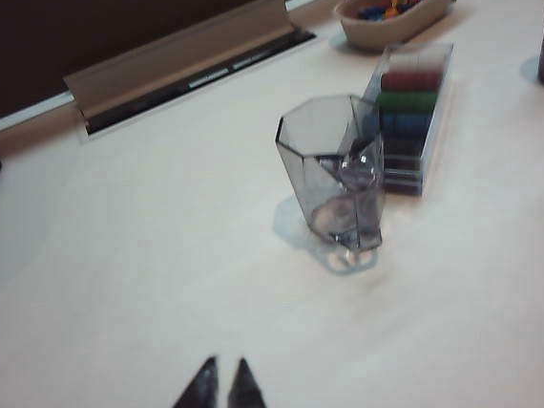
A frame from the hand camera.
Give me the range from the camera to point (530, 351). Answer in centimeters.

Maybe 27.1 centimeters.

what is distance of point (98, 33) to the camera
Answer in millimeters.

Around 656 millimeters.

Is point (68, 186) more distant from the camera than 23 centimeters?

yes

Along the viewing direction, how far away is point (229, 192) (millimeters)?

Around 449 millimeters.

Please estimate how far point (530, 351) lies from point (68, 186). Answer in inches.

roughly 19.4 inches

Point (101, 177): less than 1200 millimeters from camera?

yes

